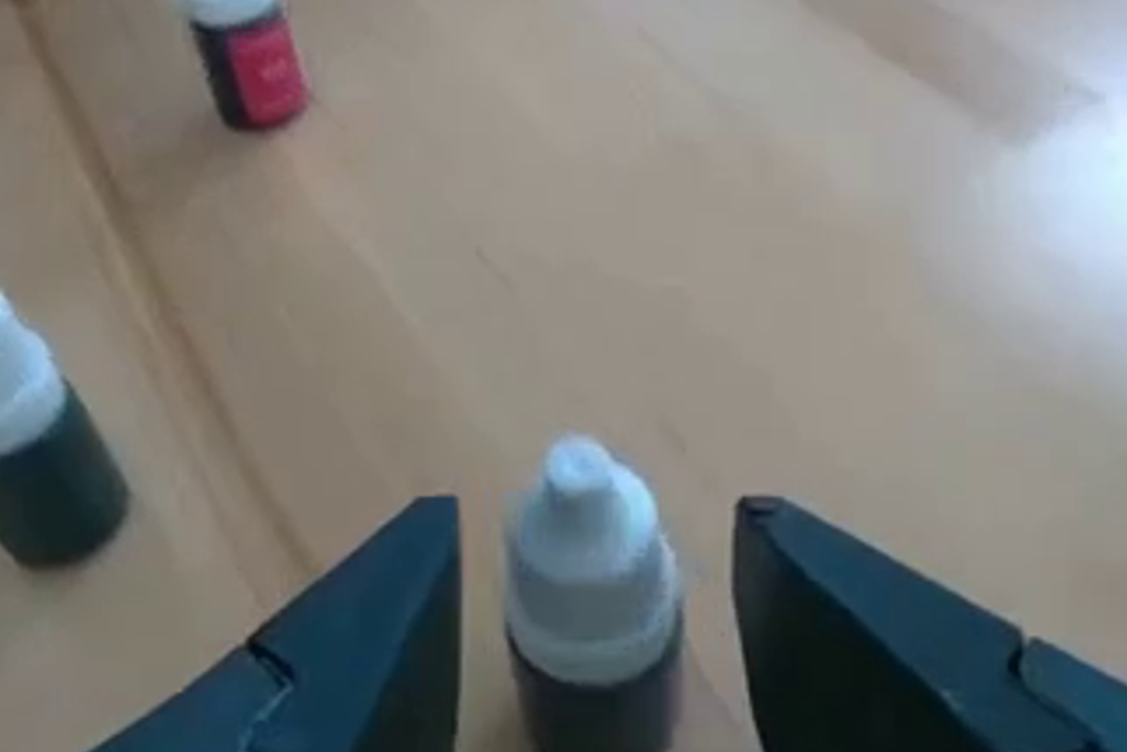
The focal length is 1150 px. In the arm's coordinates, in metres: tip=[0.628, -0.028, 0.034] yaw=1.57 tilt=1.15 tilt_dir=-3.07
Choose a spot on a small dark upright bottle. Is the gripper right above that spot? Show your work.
Small dark upright bottle: at (596, 610)
Spot straight below the gripper: (625, 563)
Offset right in the picture ≈ -0.003 m
Offset up in the picture ≈ -0.005 m
Picture right, in the arm's axes = (cos(yaw), sin(yaw)) = (cos(1.57), sin(1.57)) = (0.001, 1.000)
Picture up, in the arm's axes = (-sin(yaw), cos(yaw)) = (-1.000, 0.001)
Move = offset right × picture right + offset up × picture up = -0.003 × (0.001, 1.000) + (-0.005) × (-1.000, 0.001) = (0.005, -0.003) m
New position = tip + move = (0.628, -0.028) + (0.005, -0.003) = (0.633, -0.031) m
Length of the move = √(0.005² + (-0.003)²) = 0.006 m
Lined up (within 0.02 m)? 0.006 < 0.02, so yes
